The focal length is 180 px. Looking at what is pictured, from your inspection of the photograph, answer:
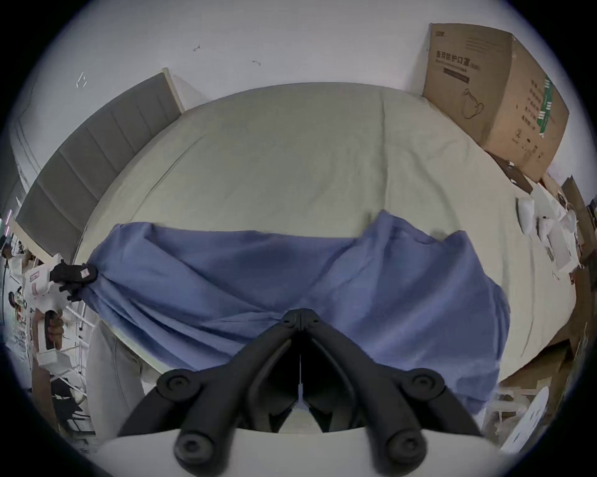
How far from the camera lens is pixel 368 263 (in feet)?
0.554

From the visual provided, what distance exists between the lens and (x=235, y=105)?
56.9 cm

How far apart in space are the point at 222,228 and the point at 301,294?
14.0 centimetres

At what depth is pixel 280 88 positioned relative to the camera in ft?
2.134

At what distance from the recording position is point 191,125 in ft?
1.753

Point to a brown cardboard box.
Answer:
(494, 96)

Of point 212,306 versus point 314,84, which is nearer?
point 212,306

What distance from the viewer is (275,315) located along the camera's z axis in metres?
0.155

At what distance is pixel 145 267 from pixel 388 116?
648 mm

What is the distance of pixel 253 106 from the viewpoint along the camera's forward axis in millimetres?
507

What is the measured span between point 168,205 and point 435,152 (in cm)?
55.9

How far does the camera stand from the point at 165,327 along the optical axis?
165 mm

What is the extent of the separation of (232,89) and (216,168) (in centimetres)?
88.6

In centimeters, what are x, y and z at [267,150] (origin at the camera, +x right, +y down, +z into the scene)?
(-6.0, -17.3, 31.4)

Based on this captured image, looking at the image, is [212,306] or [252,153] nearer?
[212,306]

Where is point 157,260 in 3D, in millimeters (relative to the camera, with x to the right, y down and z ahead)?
(-214, 33, 213)

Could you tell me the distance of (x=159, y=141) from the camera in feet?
1.764
